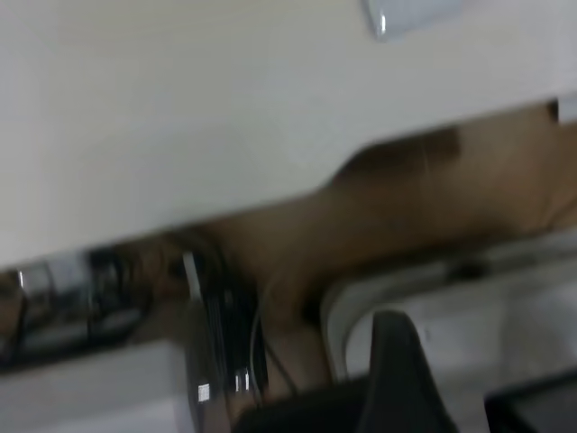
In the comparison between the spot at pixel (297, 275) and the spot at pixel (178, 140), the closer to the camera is the spot at pixel (178, 140).
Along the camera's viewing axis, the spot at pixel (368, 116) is 16.5in out.
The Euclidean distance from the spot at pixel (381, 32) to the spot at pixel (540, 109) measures 41.0in.
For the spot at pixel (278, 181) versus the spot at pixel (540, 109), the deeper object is the spot at pixel (540, 109).
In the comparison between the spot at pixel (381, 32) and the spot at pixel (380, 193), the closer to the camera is the spot at pixel (381, 32).
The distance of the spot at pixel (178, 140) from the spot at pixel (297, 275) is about 36.0in.
